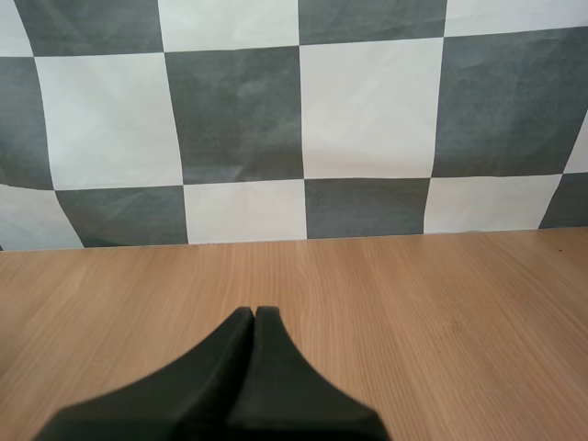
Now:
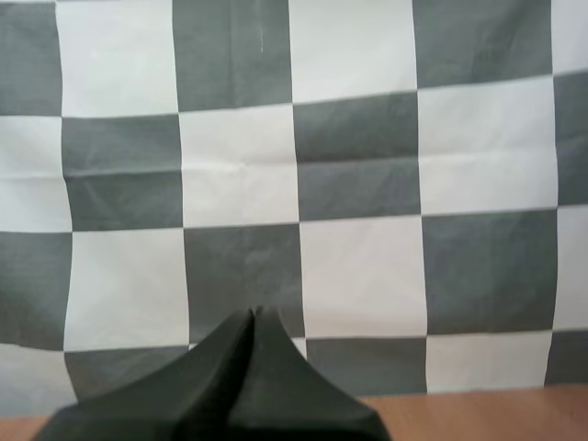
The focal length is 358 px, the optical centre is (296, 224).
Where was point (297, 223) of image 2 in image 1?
[297, 47]
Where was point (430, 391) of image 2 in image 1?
[426, 232]
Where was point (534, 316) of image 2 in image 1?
[548, 158]
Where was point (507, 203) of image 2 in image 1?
[552, 19]
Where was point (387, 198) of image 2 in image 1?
[405, 14]
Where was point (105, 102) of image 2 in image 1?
out of view
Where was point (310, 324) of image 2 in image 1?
[309, 165]
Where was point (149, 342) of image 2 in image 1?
[141, 182]
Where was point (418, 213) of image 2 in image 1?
[440, 33]
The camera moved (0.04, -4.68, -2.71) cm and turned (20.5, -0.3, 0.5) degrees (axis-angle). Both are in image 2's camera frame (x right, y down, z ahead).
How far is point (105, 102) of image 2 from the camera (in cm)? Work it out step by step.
Same point in image 1: out of view, so can't triangulate
Estimated depth ≈ 47.6 cm
